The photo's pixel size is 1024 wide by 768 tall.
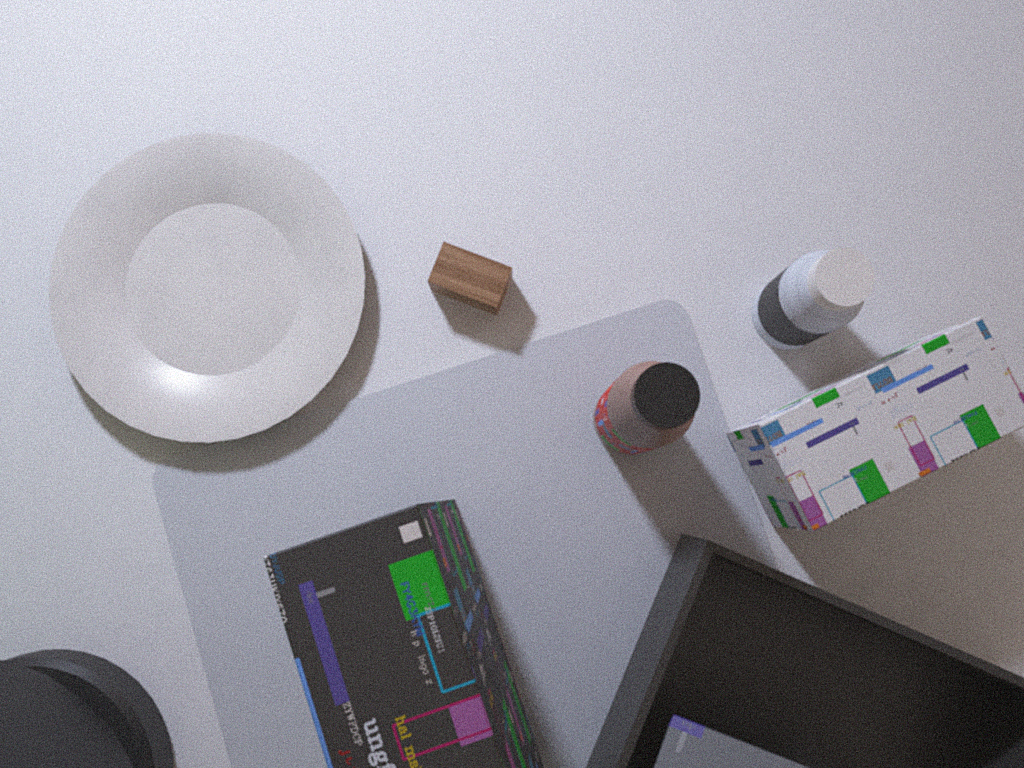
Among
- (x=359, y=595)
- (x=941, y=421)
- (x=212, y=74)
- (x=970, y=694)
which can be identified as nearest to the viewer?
(x=359, y=595)

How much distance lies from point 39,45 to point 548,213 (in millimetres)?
338

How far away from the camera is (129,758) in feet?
1.649

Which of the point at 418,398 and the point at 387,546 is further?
the point at 418,398

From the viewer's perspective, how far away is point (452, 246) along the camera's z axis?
1.788ft

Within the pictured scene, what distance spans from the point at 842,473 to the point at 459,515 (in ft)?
0.697

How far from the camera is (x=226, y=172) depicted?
0.564 m

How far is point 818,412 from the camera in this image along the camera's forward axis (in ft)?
1.576

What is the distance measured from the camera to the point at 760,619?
0.541m

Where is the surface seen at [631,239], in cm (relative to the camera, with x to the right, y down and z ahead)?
(7.3, -8.9, 57.2)

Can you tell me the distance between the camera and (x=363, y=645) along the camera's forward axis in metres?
0.326

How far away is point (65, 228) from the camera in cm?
55.5

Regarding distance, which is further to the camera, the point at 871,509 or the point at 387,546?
the point at 871,509

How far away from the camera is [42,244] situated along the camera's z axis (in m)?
0.571

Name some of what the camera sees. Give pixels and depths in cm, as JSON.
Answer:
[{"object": "bottle", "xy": [812, 297], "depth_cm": 47.9}, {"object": "plate", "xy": [206, 287], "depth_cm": 56.2}]

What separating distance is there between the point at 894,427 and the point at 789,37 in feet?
0.868

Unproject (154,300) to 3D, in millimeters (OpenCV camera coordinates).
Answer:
(-215, -50, 561)

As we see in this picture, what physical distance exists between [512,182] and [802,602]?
305mm
